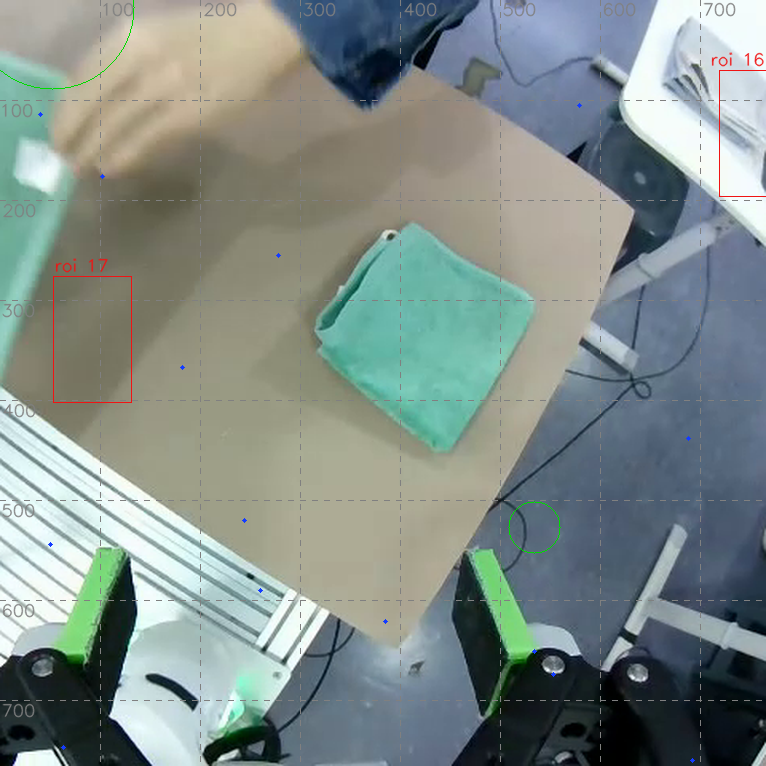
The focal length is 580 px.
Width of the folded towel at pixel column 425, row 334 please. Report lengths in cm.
18.0 cm
